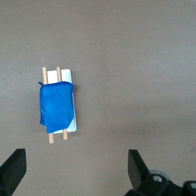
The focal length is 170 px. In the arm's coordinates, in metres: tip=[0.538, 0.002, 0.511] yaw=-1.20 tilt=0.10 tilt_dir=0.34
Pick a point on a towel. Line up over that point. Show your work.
Towel: at (56, 106)
Going straight down, the gripper lands at: (85, 112)
Gap right in the picture ≈ -0.090 m
Gap up in the picture ≈ 0.032 m
Picture right, in the arm's axes = (cos(yaw), sin(yaw)) = (cos(-1.20), sin(-1.20)) = (0.362, -0.932)
Picture up, in the arm's axes = (-sin(yaw), cos(yaw)) = (0.932, 0.362)
Move = gap right × picture right + gap up × picture up = -0.090 × (0.362, -0.932) + 0.032 × (0.932, 0.362) = (-0.003, 0.095) m
Goal = tip + move = (0.538, 0.002) + (-0.003, 0.095) = (0.535, 0.097) m
Distance to move = √((-0.003)² + 0.095²) = 0.095 m
Already lined up (within 0.02 m)? 0.095 ≥ 0.02, so no
